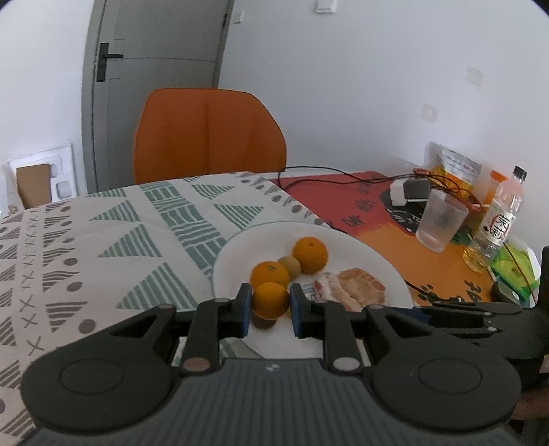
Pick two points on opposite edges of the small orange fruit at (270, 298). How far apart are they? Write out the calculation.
Real span: about 2.1 cm
Edges: (270, 282), (270, 319)
Span in the image = 319 - 282 = 37 px
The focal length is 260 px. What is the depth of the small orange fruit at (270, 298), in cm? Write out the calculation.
Distance from the camera = focal length * real span / span in the image = 260 * 2.1 / 37 = 14.8 cm
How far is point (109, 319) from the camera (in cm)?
18.7
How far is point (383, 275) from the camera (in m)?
0.274
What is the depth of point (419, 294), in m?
0.310
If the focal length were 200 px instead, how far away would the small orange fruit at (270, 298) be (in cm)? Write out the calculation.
Distance from the camera = focal length * real span / span in the image = 200 * 2.1 / 37 = 11.4 cm
